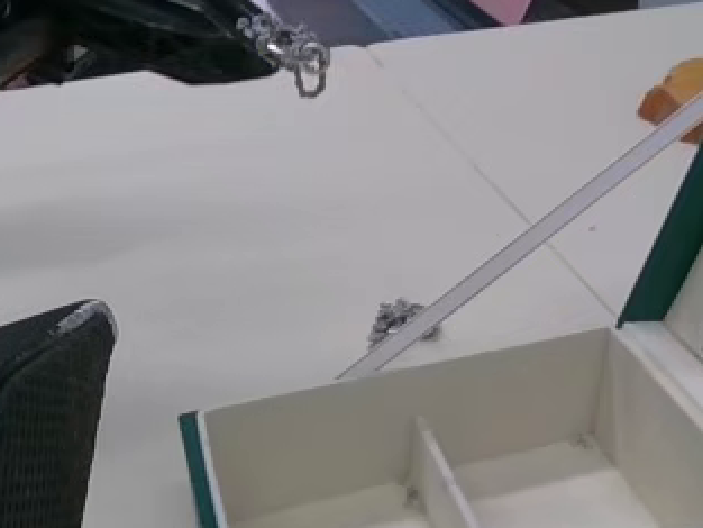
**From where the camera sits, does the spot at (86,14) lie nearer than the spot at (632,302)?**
yes

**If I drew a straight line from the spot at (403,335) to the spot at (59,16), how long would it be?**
around 0.159 meters

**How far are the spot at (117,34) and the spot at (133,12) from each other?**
around 0.011 meters

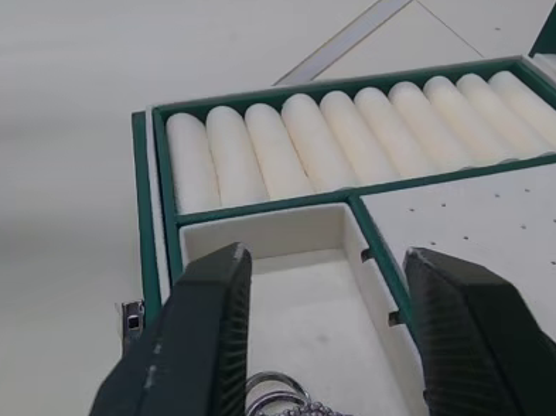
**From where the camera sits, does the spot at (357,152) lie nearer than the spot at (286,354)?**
no

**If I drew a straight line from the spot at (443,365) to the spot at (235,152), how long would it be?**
around 0.125 meters

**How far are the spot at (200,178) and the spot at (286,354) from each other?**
around 0.066 meters

